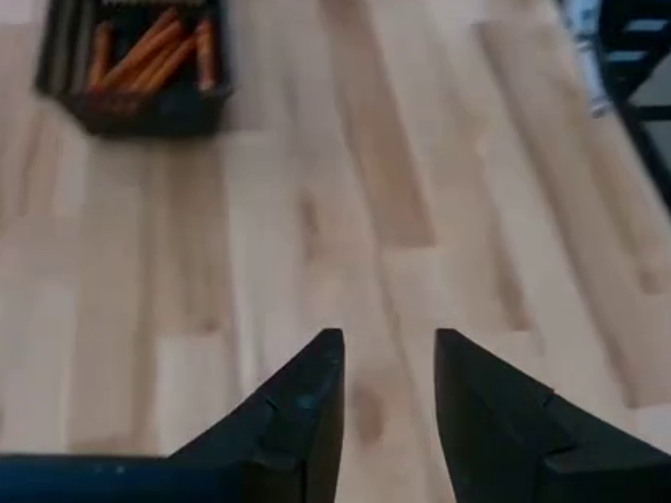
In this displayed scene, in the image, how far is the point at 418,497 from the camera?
263 mm

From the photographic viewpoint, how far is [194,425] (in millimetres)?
268

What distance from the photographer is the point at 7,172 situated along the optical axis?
328 millimetres

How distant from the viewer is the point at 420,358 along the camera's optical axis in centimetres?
30.1

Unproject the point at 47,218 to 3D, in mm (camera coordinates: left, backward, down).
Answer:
(174, -316, -20)

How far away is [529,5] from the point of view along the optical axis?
18.92 inches

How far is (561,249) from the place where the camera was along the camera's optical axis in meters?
0.35

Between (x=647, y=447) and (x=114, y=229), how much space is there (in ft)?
1.02

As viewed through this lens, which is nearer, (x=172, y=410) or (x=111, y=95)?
(x=172, y=410)

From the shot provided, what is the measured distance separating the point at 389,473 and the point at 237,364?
0.10 meters

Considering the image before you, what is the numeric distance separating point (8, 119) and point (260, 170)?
0.17 meters

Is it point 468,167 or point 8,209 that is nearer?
point 8,209

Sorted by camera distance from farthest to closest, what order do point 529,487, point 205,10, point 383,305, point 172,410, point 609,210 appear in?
1. point 205,10
2. point 609,210
3. point 383,305
4. point 172,410
5. point 529,487

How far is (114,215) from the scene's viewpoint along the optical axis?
0.32 meters

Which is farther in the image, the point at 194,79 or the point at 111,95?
the point at 194,79

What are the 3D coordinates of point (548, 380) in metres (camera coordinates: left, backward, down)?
(-0.127, -0.303, 0.077)

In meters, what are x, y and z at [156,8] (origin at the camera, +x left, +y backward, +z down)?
(0.138, -0.405, -0.187)

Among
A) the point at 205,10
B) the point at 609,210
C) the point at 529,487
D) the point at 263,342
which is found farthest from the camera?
the point at 205,10

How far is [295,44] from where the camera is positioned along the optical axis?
417mm

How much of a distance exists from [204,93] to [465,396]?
0.28 m

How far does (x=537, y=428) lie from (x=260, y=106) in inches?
13.78

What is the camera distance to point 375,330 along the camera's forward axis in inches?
12.04

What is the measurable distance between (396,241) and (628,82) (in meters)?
0.52
